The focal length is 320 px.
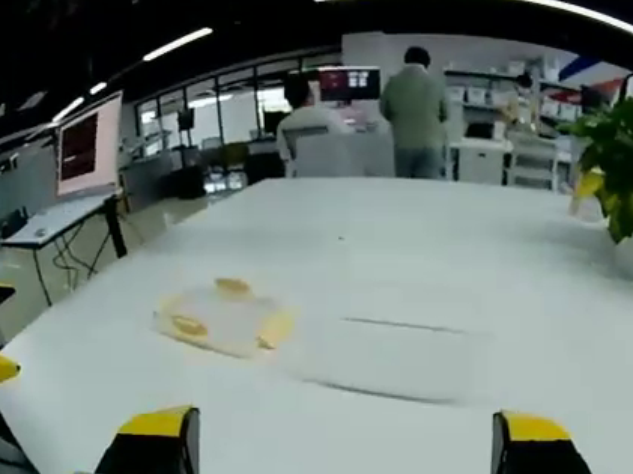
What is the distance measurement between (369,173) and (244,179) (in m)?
4.022

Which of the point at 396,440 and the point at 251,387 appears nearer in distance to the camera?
the point at 396,440

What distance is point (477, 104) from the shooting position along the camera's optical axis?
4954 millimetres

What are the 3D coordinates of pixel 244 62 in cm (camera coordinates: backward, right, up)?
(-542.4, -142.6, 342.2)

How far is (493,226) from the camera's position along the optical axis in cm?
62.7

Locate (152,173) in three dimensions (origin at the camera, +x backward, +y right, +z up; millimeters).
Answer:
(-5053, -2902, 1184)

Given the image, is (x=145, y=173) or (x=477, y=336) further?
(x=145, y=173)

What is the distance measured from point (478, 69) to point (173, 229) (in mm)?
6085

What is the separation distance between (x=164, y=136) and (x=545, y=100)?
715.4cm

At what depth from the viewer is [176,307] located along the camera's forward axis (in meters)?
0.428

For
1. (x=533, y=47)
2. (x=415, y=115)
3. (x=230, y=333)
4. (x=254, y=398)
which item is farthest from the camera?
(x=533, y=47)

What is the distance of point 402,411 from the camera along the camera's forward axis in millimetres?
235

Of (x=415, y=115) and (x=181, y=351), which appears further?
(x=415, y=115)

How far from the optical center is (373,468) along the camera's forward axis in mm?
187

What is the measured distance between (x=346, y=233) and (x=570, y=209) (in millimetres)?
671

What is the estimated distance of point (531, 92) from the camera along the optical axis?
385.9cm

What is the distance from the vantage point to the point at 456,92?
16.495ft

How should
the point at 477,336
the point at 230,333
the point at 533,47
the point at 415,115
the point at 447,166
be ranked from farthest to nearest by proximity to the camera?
the point at 533,47, the point at 447,166, the point at 415,115, the point at 230,333, the point at 477,336

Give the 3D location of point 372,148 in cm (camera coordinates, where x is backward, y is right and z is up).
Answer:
(-146.7, 26.0, 42.9)

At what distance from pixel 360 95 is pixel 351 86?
15.2 centimetres

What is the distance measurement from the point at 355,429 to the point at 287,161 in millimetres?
2591

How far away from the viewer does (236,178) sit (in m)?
5.233

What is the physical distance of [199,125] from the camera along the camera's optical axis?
5.612 m
